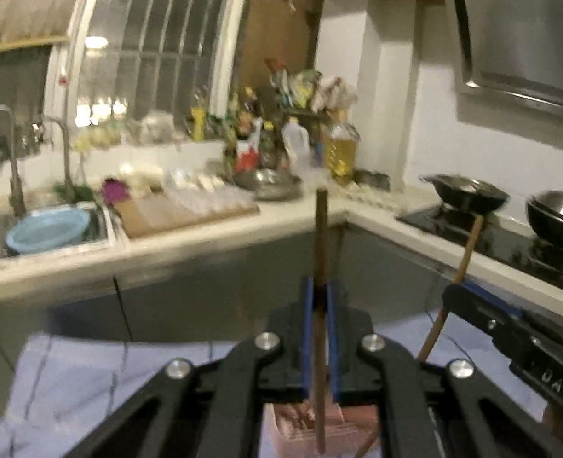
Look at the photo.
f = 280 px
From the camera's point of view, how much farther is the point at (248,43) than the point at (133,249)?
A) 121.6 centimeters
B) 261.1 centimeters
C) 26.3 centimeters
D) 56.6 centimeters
D) 56.6 centimeters
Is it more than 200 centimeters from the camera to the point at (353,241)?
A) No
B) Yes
A) No
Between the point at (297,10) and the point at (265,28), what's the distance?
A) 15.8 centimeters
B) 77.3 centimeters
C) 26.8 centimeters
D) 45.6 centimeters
C) 26.8 centimeters
